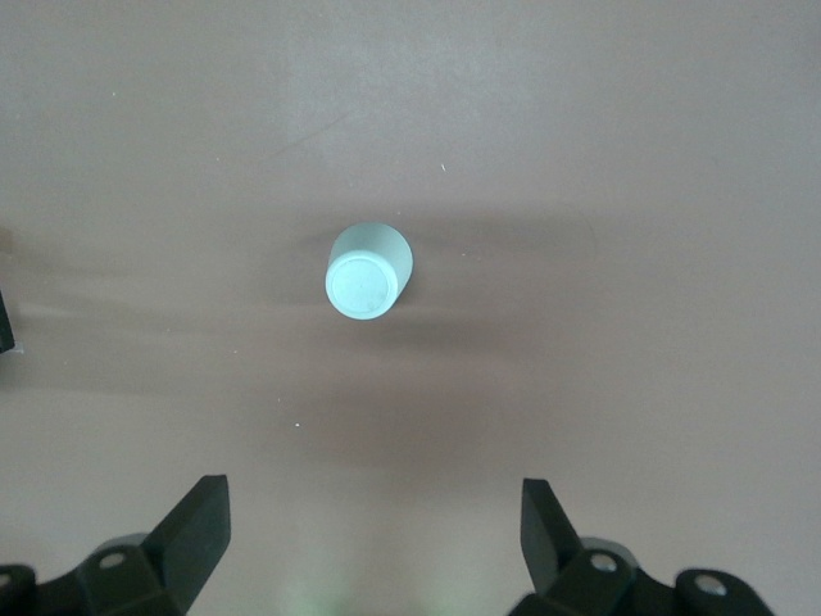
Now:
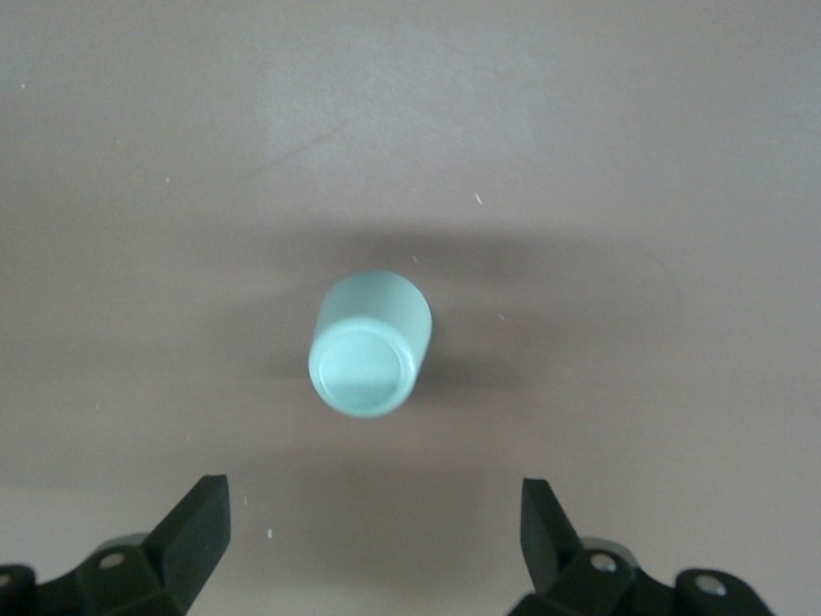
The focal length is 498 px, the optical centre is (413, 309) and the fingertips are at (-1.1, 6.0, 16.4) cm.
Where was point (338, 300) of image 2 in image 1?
[344, 241]
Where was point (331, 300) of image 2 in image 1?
[339, 242]
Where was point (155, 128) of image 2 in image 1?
[208, 122]
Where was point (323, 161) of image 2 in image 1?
[330, 142]
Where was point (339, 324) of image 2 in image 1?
[345, 255]
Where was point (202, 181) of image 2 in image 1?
[242, 159]
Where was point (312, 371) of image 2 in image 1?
[327, 286]
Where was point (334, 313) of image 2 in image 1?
[341, 249]
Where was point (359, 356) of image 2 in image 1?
[359, 275]
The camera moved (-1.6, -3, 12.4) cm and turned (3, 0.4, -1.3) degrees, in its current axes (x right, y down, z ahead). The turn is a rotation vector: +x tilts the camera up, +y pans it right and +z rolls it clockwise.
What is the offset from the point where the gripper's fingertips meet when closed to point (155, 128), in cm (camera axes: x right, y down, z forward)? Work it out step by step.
In image 1: (208, 122)
Lens distortion: small
Corrected for the turn = (208, 122) rotated by (-3, -0.4, 1.3) degrees = (212, 146)
Parallax in x = 212 - 155 = 57 px
Pixels from centre = 212 - 413 = -201 px
Depth = (focal length * move right - pixels from centre * move ahead) / parallax = (498 * (-1.6) - (-201) * 12.4) / 57 = (-796.8 - (-2492.4)) / 57 = 1695.6 / 57 = 29.7 cm
Right of the camera: about -15.6 cm
Down from the camera: about -10.9 cm
From the fingertips = (right, down, depth) - fingertips = (-15.6, -10.9, 29.7) - (-1.1, 6.0, 16.4) = (-14.5, -16.9, 13.3) cm
Would closing now pinch that exact spot? no
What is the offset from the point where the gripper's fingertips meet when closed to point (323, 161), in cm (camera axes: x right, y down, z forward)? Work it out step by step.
In image 1: (330, 142)
Lens distortion: small
Corrected for the turn = (330, 142) rotated by (-3, -0.4, 1.3) degrees = (331, 169)
Parallax in x = 331 - 323 = 8 px, too small to triangulate
Depth by eye: about 30.9 cm
Right of the camera = (x - centre x) * depth / focal length = (323 - 413) * 30.9 / 498 = -5.6 cm
Down from the camera = (y - centre y) * depth / focal length = (161 - 309) * 30.9 / 498 = -9.2 cm
From the fingertips = (right, down, depth) - fingertips = (-5.6, -9.2, 30.9) - (-1.1, 6.0, 16.4) = (-4.5, -15.2, 14.5) cm
Would closing now pinch that exact spot? no
